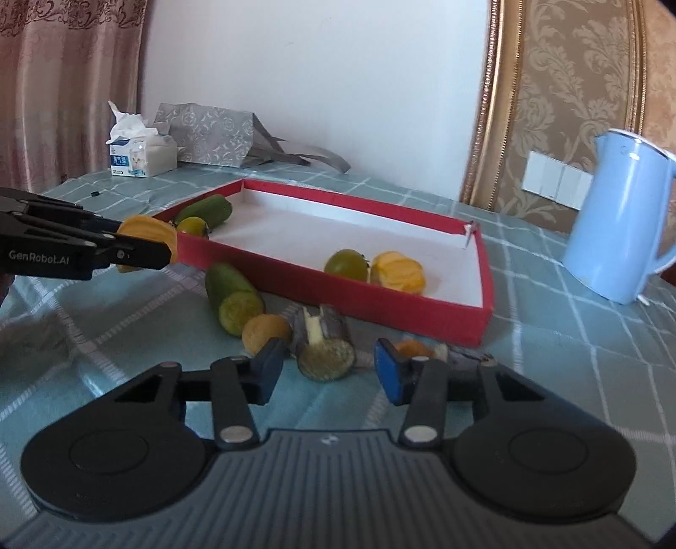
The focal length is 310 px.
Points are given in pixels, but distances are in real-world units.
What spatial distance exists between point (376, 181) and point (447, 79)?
1.127ft

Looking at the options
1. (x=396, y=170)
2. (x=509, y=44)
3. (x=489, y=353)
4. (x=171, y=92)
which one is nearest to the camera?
(x=489, y=353)

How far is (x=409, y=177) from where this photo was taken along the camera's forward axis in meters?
0.774

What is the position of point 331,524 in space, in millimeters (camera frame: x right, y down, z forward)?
(0, 38, 35)

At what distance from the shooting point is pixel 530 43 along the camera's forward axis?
438 millimetres

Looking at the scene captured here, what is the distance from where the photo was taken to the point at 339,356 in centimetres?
17.1

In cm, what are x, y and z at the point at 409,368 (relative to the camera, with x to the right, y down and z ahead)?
(2.6, 3.2, 9.4)

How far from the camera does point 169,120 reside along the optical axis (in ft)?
1.957

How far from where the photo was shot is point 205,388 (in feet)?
0.269

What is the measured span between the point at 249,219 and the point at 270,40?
0.725 m

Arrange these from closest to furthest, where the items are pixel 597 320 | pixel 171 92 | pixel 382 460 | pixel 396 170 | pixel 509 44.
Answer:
pixel 382 460 → pixel 597 320 → pixel 509 44 → pixel 396 170 → pixel 171 92

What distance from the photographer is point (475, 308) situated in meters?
0.196

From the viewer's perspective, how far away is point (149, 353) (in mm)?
177

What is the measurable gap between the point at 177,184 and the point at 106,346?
0.396 meters

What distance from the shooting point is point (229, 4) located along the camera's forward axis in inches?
28.85

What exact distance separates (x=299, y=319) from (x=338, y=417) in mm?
63

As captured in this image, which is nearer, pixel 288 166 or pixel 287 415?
pixel 287 415

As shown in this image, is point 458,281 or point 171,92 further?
point 171,92

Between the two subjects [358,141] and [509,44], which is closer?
[509,44]

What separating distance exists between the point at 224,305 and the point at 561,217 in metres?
0.713

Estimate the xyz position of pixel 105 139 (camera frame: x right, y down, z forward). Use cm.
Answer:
(-87.6, -50.2, 93.6)

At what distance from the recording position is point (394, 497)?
4.0cm

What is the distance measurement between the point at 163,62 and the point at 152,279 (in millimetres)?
1160
